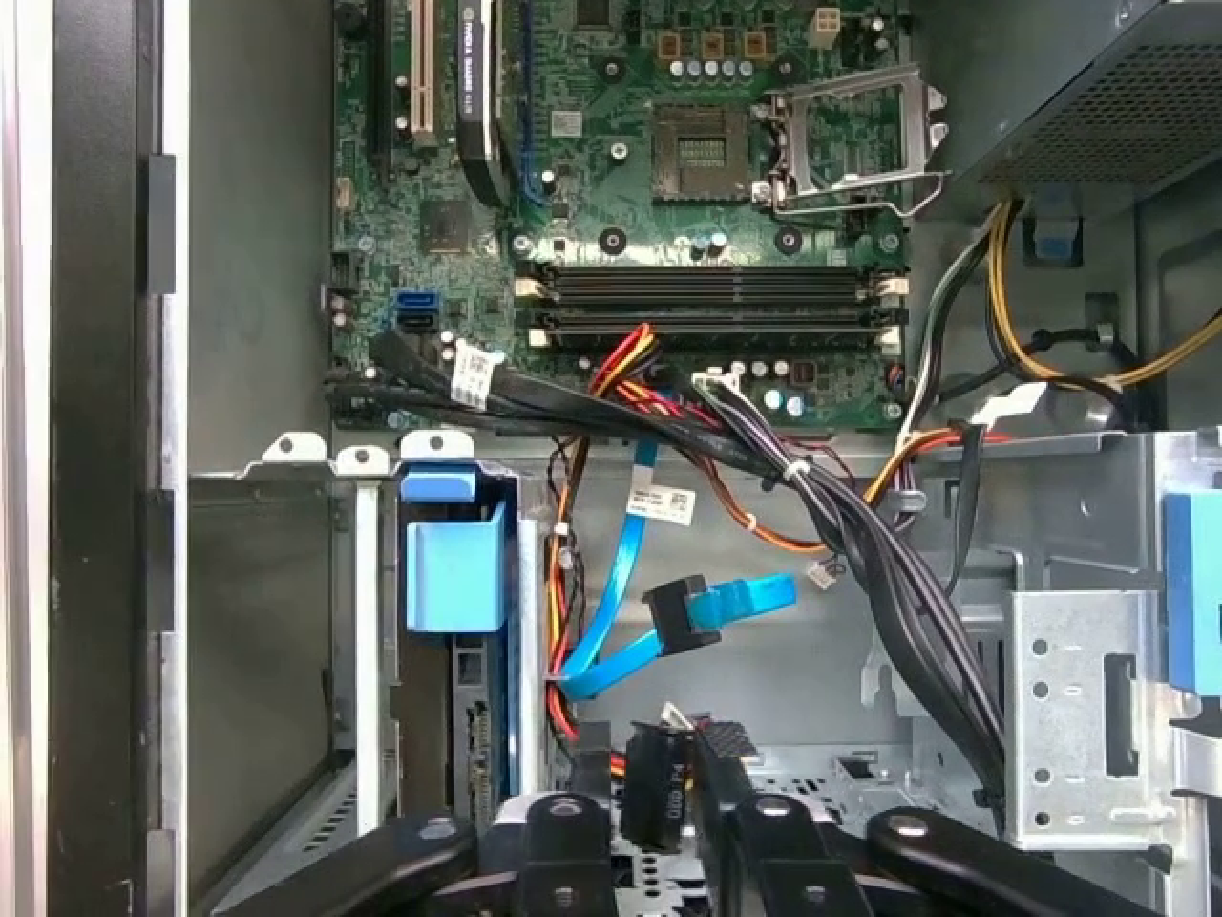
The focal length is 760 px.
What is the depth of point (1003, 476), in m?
0.243
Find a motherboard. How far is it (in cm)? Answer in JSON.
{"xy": [566, 172], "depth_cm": 32.5}
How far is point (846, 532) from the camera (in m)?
0.253
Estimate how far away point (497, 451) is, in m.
0.331
